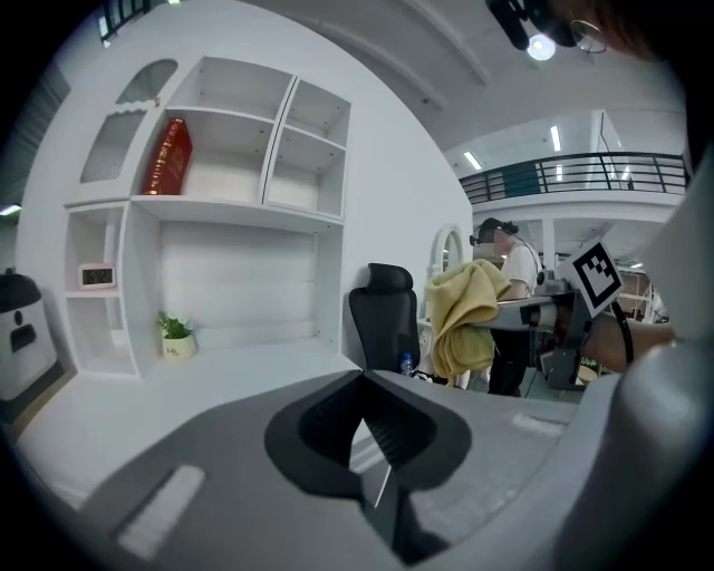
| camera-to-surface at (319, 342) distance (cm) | 74.0 |
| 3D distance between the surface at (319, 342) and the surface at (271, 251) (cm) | 46.5 |
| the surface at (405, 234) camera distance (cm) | 111.8 |
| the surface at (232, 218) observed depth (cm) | 49.3 |
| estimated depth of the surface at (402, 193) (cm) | 106.9 |
